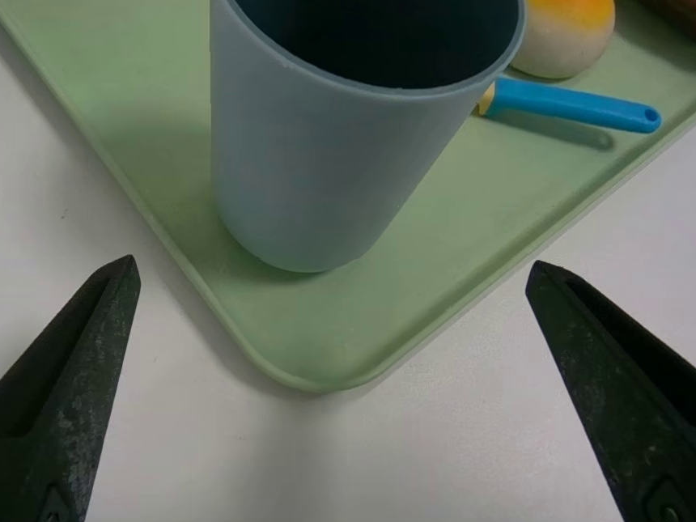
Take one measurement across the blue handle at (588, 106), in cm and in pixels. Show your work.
Actual size ≈ 7.6 cm
Opposite edges: (494, 96), (659, 114)
Size in pixels = √((659 − 494)² + (114 − 96)²) = 166 px
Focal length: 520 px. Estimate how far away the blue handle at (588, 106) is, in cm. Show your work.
Distance from the camera = focal length × actual size / size in pixels = 520 × 7.6 / 166 = 23.8 cm
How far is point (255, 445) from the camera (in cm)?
17.7
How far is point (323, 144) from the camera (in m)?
0.115
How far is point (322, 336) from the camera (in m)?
0.192
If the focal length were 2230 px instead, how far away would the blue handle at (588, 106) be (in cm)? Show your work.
Distance from the camera = focal length × actual size / size in pixels = 2230 × 7.6 / 166 = 102.1 cm
